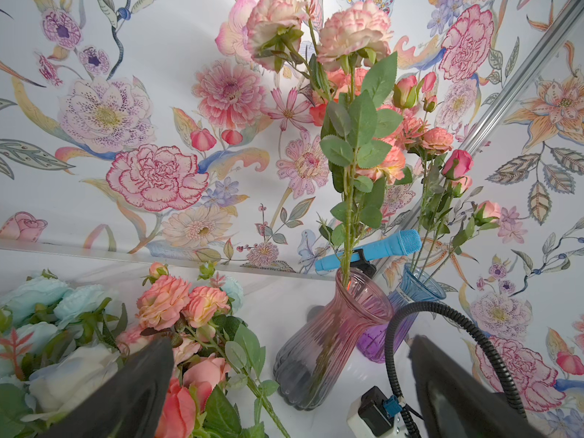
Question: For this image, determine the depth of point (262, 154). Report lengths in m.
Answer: 0.504 m

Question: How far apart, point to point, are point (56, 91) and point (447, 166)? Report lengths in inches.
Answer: 26.7 in

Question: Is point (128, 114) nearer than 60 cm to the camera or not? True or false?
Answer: true

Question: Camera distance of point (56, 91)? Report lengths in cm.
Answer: 33.0 cm

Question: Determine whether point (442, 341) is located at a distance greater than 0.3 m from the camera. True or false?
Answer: true

